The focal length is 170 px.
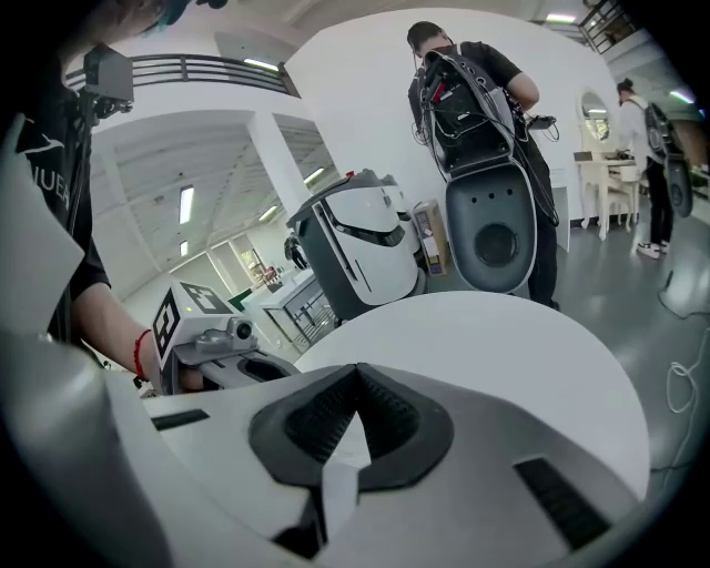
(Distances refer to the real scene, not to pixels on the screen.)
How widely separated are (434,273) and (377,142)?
1.717 meters

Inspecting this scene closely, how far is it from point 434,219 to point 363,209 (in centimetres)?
81.9

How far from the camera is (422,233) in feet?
4.689

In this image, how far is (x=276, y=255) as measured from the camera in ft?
18.609

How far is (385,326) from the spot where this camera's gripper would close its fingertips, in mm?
221

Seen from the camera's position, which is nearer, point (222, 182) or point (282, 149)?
point (282, 149)

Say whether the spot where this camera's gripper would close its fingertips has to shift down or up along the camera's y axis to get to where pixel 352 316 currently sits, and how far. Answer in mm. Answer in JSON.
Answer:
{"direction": "down", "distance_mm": 218}

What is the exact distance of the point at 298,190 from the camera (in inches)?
60.40

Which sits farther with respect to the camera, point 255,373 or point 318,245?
point 318,245

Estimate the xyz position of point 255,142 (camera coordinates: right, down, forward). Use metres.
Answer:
(-1.106, -1.523, 1.337)

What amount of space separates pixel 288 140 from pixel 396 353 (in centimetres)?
349.2

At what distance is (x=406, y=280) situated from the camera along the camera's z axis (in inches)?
43.96

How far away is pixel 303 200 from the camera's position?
1.561 m

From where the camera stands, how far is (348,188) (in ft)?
2.893

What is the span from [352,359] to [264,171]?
4.084 m

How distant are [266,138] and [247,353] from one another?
6.952 feet

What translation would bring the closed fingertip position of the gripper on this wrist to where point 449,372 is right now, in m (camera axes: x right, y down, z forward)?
(0.129, 0.066, 0.084)

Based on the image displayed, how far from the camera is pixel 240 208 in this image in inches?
152.74

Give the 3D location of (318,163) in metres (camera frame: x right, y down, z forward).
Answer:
(-1.005, -3.102, 3.781)

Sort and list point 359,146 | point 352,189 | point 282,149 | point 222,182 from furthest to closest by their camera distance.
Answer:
1. point 222,182
2. point 359,146
3. point 282,149
4. point 352,189

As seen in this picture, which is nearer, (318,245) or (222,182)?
(318,245)

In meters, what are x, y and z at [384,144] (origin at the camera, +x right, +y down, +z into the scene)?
(0.326, -1.674, 1.687)

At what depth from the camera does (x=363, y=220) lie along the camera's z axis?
0.944 meters

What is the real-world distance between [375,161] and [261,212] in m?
4.721

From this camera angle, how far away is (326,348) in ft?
1.076

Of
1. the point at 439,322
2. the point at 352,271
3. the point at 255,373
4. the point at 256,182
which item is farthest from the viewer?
the point at 256,182

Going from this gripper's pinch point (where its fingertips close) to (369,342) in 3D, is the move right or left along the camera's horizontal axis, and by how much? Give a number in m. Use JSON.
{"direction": "right", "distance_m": 0.030}
